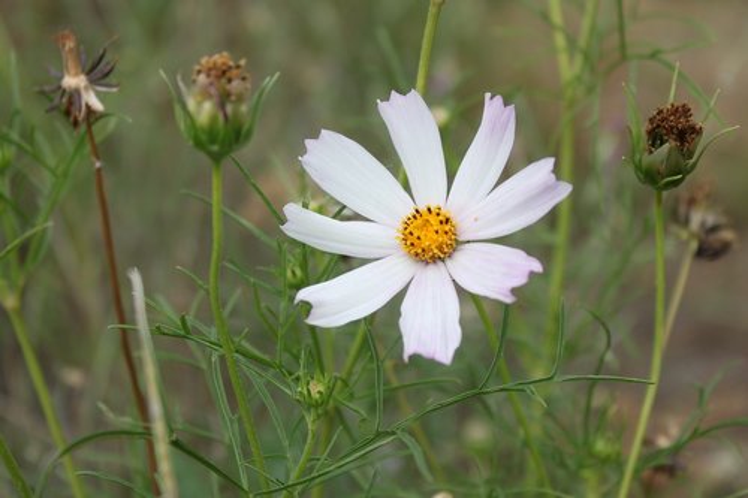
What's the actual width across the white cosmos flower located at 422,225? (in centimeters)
7.0cm
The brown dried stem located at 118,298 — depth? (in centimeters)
44.8cm
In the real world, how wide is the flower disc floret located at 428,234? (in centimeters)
1.4cm
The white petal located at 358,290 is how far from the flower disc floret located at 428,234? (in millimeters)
24mm
